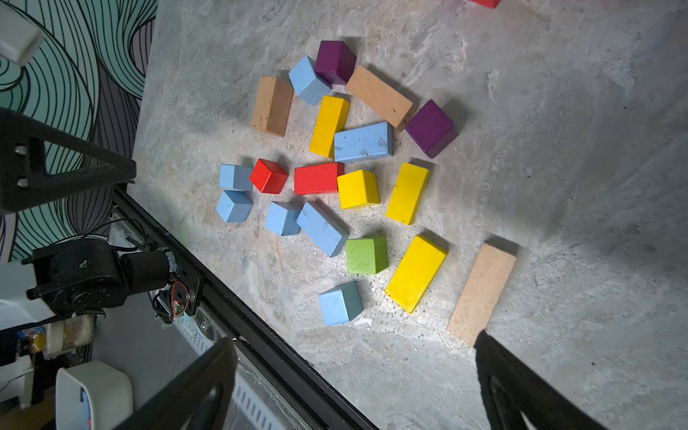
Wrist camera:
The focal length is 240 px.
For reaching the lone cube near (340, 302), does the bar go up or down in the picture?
down
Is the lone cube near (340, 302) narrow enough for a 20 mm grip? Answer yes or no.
no
